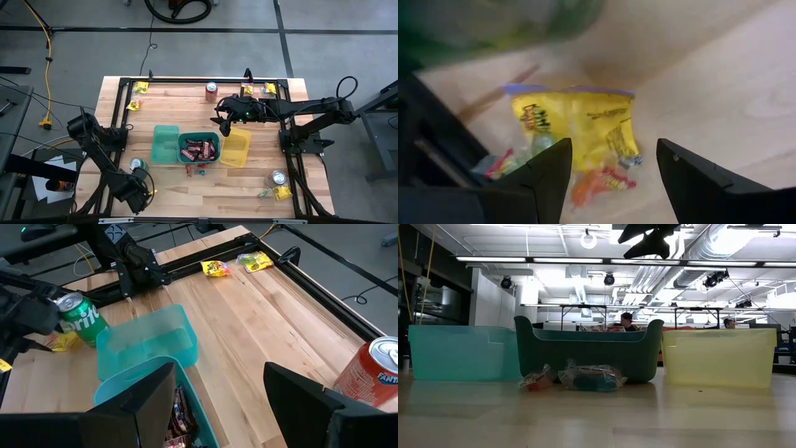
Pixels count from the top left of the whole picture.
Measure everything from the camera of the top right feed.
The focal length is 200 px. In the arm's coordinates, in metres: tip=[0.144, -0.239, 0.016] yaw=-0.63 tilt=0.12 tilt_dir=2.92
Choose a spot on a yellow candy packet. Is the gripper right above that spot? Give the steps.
Yellow candy packet: at (575, 127)
Where the gripper would land: (618, 129)
Offset right in the picture ≈ -0.028 m
Offset up in the picture ≈ 0.002 m
Picture right, in the arm's axes = (cos(yaw), sin(yaw)) = (cos(-0.63), sin(-0.63)) = (0.808, -0.589)
Picture up, in the arm's axes = (-sin(yaw), cos(yaw)) = (0.589, 0.808)
Move = offset right × picture right + offset up × picture up = -0.028 × (0.808, -0.589) + 0.002 × (0.589, 0.808) = (-0.021, 0.018) m
New position = tip + move = (0.144, -0.239) + (-0.021, 0.018) = (0.123, -0.221) m
Length of the move = √((-0.021)² + 0.018²) = 0.028 m
Lined up (within 0.02 m)? 0.028 ≥ 0.02, so no
